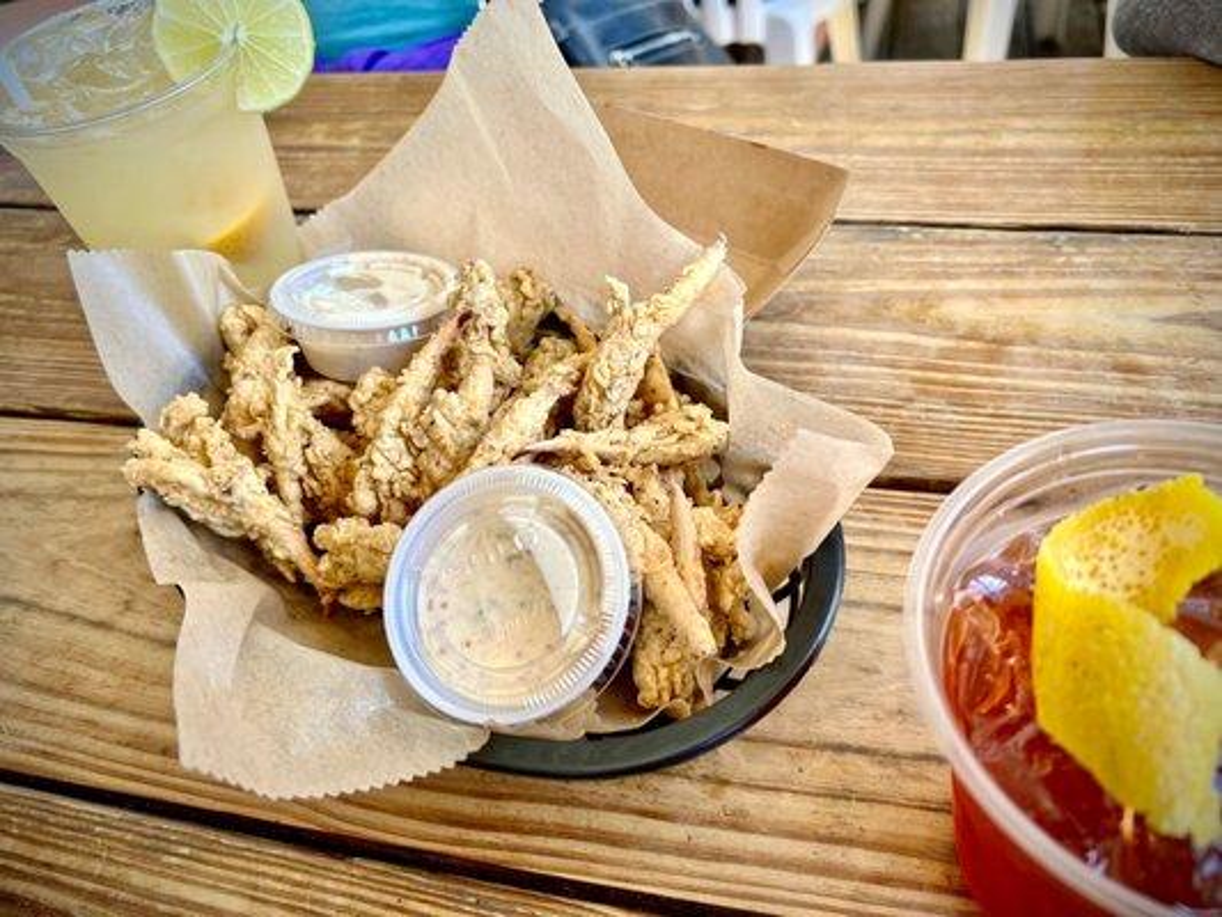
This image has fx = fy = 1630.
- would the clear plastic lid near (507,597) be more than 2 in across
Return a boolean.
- True
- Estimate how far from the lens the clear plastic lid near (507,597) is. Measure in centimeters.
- ~43 cm
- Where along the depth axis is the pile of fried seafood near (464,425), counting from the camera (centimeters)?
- ~47 cm
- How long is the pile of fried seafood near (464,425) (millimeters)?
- ~174 mm
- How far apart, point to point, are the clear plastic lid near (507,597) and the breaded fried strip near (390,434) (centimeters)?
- ~7 cm
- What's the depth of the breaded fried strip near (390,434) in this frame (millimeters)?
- ~469 mm
